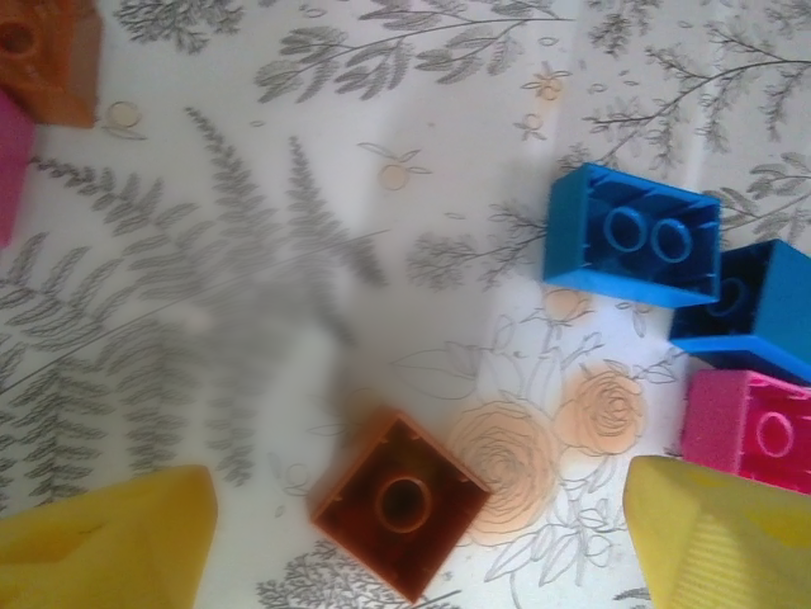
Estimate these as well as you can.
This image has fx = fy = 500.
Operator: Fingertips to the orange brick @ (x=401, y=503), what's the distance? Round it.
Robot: The orange brick @ (x=401, y=503) is 3 centimeters away.
